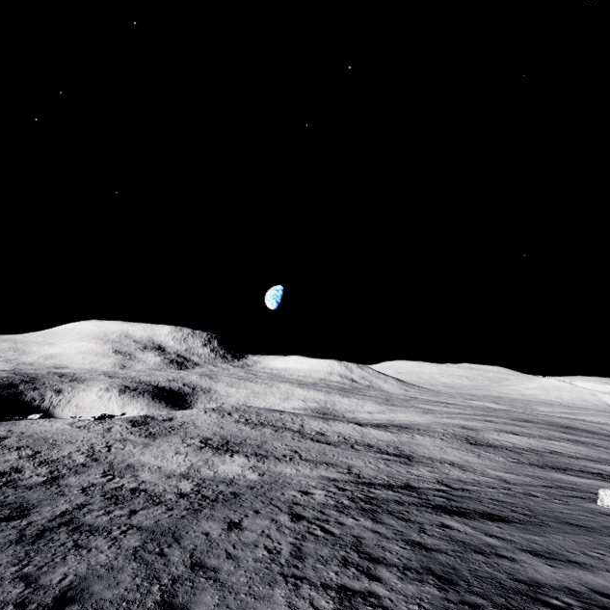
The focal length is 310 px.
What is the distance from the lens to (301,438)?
42.1m

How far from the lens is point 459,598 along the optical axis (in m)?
7.31

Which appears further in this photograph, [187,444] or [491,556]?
[187,444]

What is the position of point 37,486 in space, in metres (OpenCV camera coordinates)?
(-15.69, 10.77, 17.94)

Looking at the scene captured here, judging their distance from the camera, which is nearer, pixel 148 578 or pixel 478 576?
pixel 148 578

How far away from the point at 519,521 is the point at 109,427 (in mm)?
43119

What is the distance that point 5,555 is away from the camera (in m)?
8.63

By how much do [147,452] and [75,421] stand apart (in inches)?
795

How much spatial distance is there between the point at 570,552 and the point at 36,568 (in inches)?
656

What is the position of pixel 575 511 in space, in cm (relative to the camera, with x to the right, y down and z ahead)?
(1513, 1168, 1706)

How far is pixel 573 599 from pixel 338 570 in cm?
580

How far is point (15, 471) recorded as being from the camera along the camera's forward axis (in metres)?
20.8

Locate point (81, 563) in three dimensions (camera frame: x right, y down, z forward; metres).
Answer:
(-6.04, 7.06, 8.25)

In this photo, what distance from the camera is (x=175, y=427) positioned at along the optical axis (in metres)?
42.4

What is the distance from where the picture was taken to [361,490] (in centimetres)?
1997

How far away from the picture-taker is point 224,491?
17.6 metres

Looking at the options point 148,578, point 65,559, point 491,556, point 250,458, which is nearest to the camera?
point 148,578

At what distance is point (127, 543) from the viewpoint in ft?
31.7

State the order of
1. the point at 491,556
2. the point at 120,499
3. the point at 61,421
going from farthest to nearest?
the point at 61,421
the point at 120,499
the point at 491,556

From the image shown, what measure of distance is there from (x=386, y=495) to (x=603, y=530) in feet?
32.5

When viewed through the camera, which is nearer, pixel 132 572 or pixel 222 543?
pixel 132 572

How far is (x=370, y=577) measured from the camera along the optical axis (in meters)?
8.17

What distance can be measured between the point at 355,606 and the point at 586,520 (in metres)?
15.7
